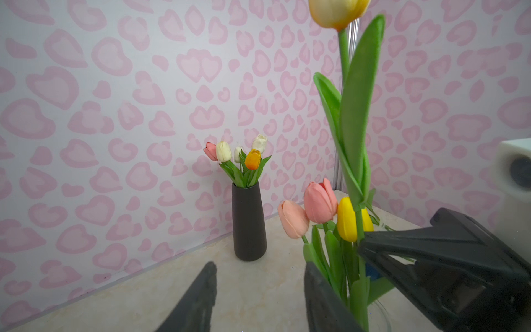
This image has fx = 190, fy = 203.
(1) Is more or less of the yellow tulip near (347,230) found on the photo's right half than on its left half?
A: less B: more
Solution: B
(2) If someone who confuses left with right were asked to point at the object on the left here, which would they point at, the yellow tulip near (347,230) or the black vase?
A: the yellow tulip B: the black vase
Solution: A
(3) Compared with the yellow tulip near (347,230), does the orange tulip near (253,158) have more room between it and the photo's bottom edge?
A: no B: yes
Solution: B
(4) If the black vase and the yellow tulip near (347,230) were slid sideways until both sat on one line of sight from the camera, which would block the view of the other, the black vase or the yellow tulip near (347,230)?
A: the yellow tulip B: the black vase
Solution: A
